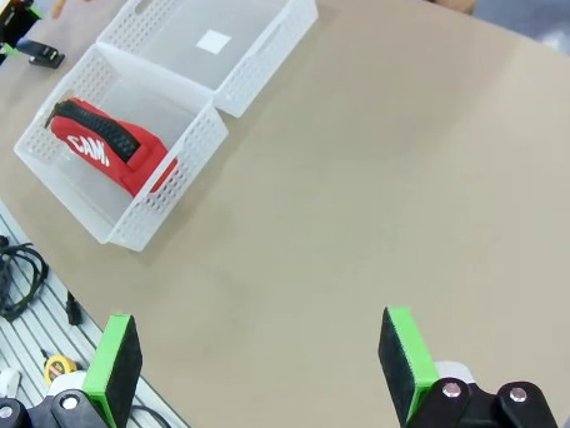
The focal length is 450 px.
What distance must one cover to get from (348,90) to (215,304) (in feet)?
0.980

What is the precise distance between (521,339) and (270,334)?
252 millimetres

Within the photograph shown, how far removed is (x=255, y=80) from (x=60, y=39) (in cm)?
54.3

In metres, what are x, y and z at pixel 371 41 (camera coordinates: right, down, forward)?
(0.116, -0.222, 0.557)

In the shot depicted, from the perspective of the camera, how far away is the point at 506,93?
1.546ft

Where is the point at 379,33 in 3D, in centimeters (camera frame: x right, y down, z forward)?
(12.7, -23.6, 55.8)

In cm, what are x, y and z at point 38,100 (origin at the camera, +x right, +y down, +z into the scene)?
(-47.1, -21.4, 76.2)

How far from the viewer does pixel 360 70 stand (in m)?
0.546

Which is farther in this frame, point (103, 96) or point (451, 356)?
point (103, 96)

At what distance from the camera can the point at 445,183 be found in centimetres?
46.1

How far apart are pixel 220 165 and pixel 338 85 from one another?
0.178m

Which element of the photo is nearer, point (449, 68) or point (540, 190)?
point (540, 190)

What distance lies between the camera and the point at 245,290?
48.9 cm

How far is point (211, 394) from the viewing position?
1.495 feet

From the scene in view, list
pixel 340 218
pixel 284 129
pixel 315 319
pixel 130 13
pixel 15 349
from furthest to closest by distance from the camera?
1. pixel 15 349
2. pixel 130 13
3. pixel 284 129
4. pixel 340 218
5. pixel 315 319

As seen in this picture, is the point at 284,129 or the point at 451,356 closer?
the point at 451,356

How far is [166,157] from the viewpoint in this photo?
1.625ft

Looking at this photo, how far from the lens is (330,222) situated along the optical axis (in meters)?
0.487

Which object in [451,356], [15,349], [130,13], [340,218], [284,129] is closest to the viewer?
[451,356]

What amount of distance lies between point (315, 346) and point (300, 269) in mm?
83

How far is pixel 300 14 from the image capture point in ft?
1.838

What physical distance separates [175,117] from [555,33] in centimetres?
155.7

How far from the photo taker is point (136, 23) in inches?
26.47
